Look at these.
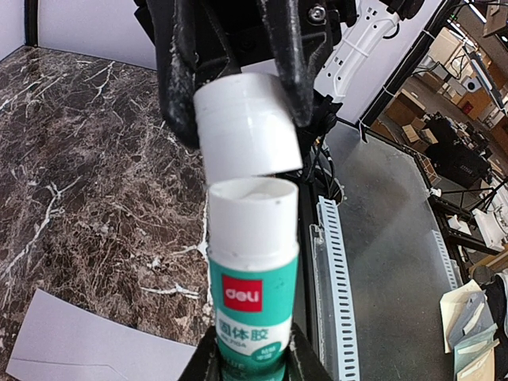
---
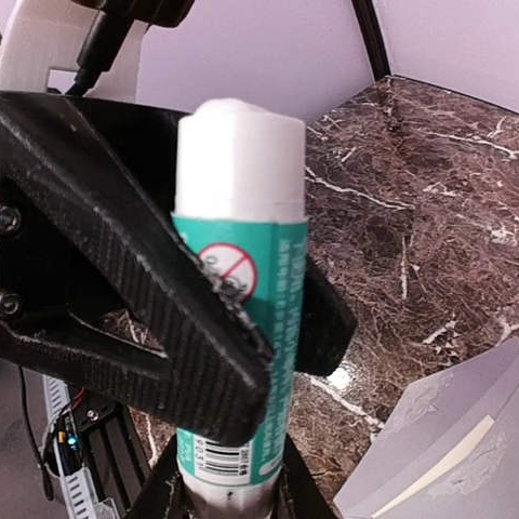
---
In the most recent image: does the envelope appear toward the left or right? right
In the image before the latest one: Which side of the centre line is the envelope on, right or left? left
